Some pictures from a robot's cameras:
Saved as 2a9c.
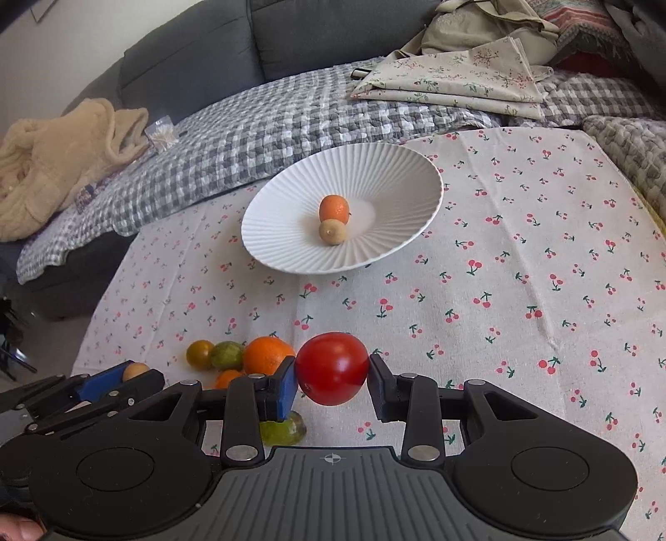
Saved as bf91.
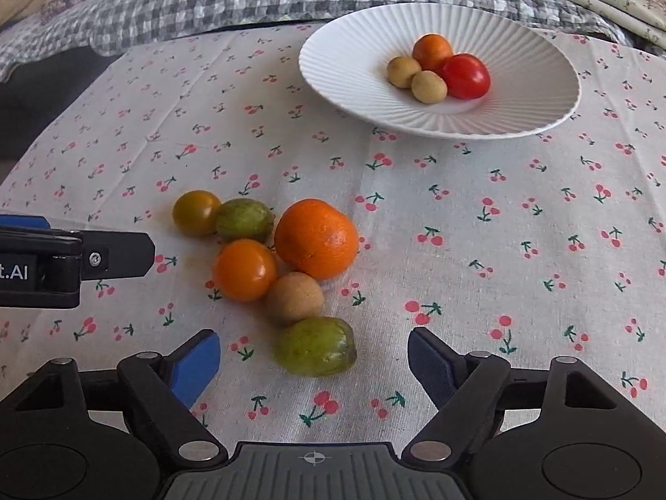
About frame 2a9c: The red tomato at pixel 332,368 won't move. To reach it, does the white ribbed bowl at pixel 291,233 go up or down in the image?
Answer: down
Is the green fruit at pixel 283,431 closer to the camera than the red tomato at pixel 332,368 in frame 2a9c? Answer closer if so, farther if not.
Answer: farther
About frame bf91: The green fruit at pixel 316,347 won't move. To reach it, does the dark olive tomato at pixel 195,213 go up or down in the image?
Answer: down
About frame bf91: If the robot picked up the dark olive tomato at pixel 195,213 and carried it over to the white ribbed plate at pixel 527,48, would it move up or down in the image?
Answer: up
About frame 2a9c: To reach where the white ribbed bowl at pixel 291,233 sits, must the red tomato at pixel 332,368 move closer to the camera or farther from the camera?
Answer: farther
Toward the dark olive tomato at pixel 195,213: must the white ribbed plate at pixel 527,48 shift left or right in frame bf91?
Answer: left
